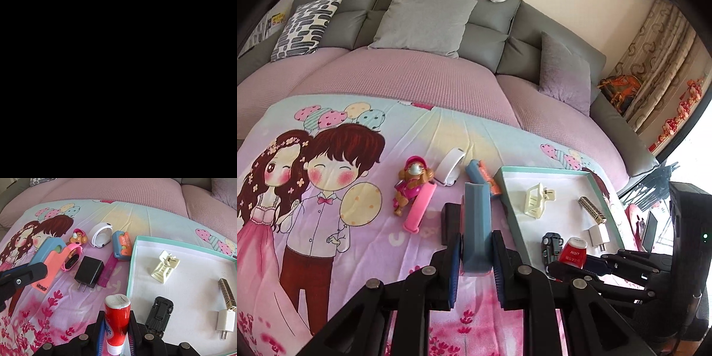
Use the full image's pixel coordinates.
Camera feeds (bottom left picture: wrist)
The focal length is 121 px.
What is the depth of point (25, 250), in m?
0.29
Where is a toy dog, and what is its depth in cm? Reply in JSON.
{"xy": [78, 238], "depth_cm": 24.6}
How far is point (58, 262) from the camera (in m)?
0.14
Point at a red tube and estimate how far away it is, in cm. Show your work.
Position in the image: (117, 318)
Opposite edges: (106, 324), (128, 324)
Size in pixels = 128 - 106 = 22 px
True size ≈ 1.9 cm
Depth = focal length · true size / size in pixels = 121 · 1.9 / 22 = 10.4 cm
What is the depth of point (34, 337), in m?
0.19
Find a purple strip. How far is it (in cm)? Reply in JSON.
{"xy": [107, 272], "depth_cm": 23.6}
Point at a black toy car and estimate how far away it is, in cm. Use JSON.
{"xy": [160, 313], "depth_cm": 17.1}
